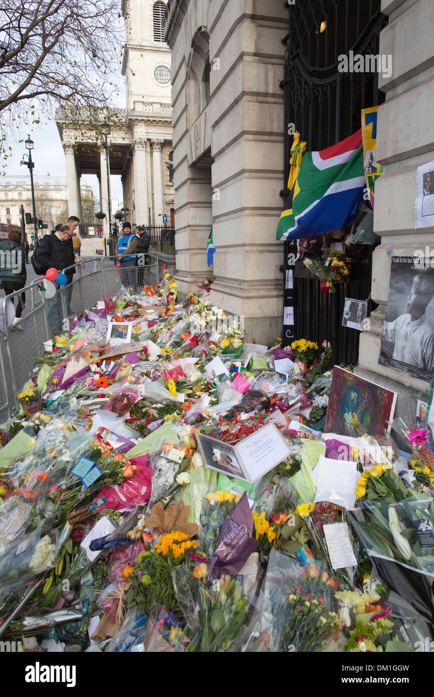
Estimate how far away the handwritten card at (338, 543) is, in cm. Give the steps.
Edge pixels: (334, 522), (345, 568)
Actual span ≈ 24.3 cm
Apparent span = √((345 - 334)² + (568 - 522)²) = 47 px
Focal length ≈ 430 px
Distance = focal length × actual span / apparent span = 430 × 24.3 / 47 = 222.3 cm
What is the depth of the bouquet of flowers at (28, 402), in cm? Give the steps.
Edge pixels: (22, 391), (32, 414)
Actual span ≈ 28.9 cm
Apparent span = √((32 - 22)² + (414 - 391)²) = 25 px
Distance = focal length × actual span / apparent span = 430 × 28.9 / 25 = 497.1 cm
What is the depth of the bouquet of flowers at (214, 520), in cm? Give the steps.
Edge pixels: (232, 491), (203, 550)
Actual span ≈ 39.1 cm
Apparent span = √((232 - 203)² + (550 - 491)²) = 66 px
Distance = focal length × actual span / apparent span = 430 × 39.1 / 66 = 254.7 cm
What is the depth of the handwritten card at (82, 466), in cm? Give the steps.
Edge pixels: (89, 459), (76, 476)
Actual span ≈ 15.2 cm
Apparent span = √((89 - 76)² + (476 - 459)²) = 21 px
Distance = focal length × actual span / apparent span = 430 × 15.2 / 21 = 311.2 cm
